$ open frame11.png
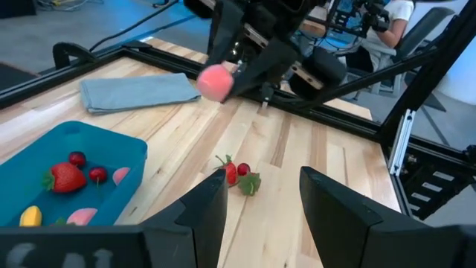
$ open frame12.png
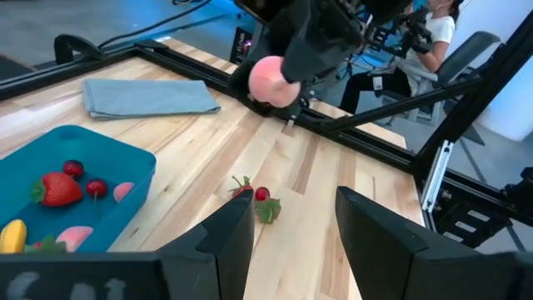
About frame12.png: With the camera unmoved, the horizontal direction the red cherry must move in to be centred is right.
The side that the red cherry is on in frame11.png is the left.
